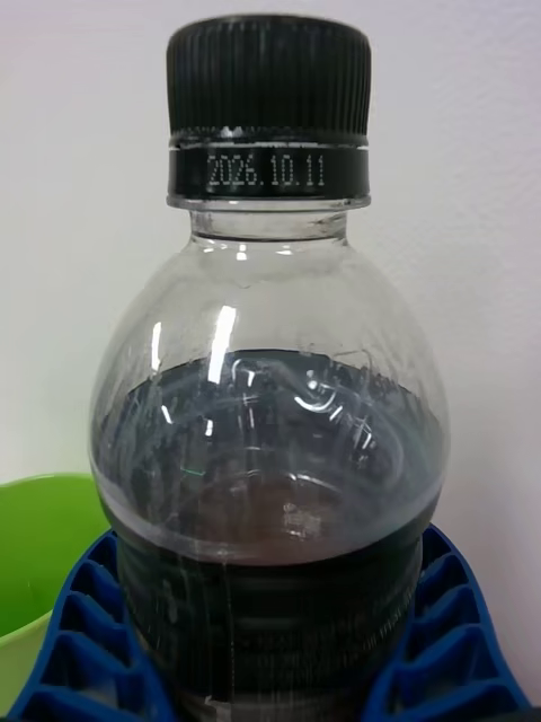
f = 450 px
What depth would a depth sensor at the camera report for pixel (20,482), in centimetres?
roughly 37.3 centimeters
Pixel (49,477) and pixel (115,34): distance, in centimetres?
roughly 32.4 centimeters
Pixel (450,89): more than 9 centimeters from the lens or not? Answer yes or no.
yes
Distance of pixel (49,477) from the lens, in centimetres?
roughly 37.5 centimeters
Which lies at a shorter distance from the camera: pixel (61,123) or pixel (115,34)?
pixel (115,34)
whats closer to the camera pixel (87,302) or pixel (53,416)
pixel (87,302)
